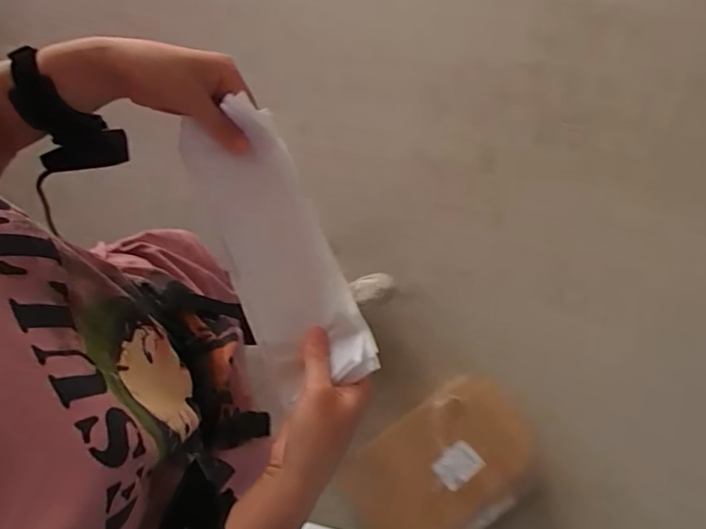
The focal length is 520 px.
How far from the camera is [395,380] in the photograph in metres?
1.439

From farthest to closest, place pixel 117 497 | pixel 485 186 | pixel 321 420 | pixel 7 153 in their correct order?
pixel 485 186 → pixel 7 153 → pixel 321 420 → pixel 117 497

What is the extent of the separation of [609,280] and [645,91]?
0.907 metres

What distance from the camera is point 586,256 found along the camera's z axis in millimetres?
1462

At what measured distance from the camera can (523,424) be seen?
1390 millimetres

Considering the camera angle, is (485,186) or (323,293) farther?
(485,186)

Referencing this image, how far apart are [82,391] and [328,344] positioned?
186 millimetres

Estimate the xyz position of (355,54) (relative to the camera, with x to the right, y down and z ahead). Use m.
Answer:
(0.011, -0.781, 1.935)

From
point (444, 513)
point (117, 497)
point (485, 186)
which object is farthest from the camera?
point (485, 186)

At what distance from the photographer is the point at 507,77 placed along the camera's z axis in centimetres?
170.3

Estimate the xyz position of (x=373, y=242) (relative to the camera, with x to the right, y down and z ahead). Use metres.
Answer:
(0.062, -0.068, 1.625)

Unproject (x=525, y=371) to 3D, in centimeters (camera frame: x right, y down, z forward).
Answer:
(47.3, 29.6, 143.3)

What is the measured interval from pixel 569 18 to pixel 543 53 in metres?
0.159

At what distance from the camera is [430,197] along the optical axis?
166.6 cm

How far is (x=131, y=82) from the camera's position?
0.414m

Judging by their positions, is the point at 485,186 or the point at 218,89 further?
the point at 485,186

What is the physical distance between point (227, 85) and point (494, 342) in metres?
1.209

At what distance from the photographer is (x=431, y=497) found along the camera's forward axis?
130.8cm

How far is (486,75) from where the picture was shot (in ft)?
5.689

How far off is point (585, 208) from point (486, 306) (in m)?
0.659

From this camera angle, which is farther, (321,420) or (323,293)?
(323,293)

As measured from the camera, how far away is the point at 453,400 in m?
1.402

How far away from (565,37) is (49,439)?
2.056 m
